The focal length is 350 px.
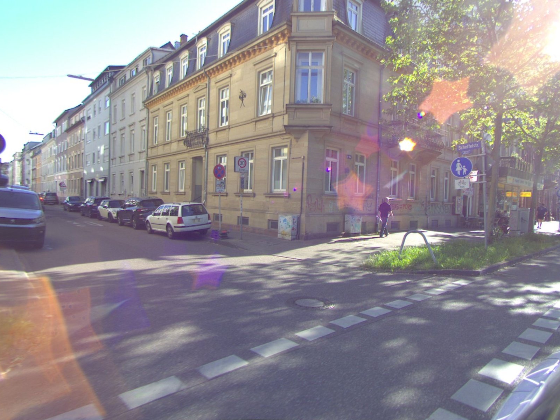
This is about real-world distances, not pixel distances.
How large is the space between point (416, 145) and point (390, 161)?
4.61 feet

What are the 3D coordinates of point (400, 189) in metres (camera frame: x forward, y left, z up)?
(18.83, -6.36, 1.04)

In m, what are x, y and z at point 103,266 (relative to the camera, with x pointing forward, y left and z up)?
(7.63, 3.99, -1.23)

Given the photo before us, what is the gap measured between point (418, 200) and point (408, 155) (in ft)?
10.00

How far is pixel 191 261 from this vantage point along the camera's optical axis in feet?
28.7

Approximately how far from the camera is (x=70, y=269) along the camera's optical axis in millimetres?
7254

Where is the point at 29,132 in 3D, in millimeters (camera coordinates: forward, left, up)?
(33807, 25589, 7613)

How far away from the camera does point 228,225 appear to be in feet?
58.1

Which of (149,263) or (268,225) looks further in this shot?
(268,225)

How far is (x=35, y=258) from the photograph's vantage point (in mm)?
8491

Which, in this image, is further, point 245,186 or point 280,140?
point 245,186

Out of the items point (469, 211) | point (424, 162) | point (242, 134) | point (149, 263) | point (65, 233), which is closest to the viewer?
point (149, 263)

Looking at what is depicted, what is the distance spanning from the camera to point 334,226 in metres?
15.1

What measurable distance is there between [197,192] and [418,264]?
49.8ft

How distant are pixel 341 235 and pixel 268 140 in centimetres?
508

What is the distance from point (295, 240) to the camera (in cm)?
1349

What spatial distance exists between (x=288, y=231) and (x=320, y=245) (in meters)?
1.90

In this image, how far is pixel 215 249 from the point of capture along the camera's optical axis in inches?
457

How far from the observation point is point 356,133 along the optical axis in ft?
52.0

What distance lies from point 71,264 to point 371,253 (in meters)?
8.25

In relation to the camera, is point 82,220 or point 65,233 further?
point 82,220

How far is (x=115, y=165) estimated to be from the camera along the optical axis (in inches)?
1296

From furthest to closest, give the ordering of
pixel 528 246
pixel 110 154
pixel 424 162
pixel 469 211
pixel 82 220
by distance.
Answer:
pixel 110 154 → pixel 469 211 → pixel 82 220 → pixel 424 162 → pixel 528 246
